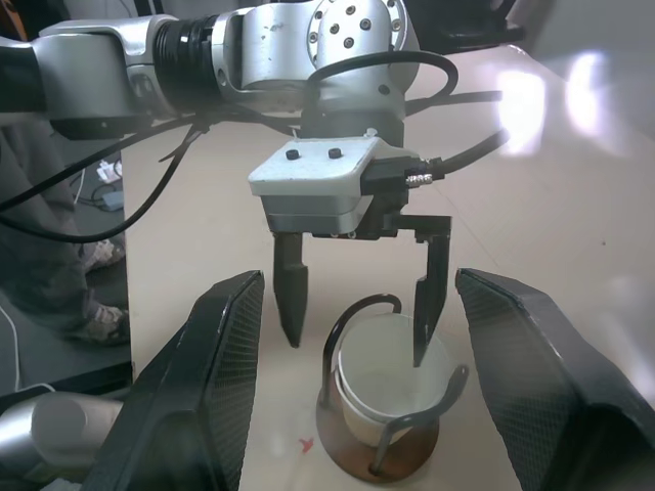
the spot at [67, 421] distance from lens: 16.3 inches
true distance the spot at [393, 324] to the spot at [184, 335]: 8.9 inches
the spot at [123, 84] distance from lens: 9.4 inches
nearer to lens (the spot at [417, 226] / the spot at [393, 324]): the spot at [417, 226]
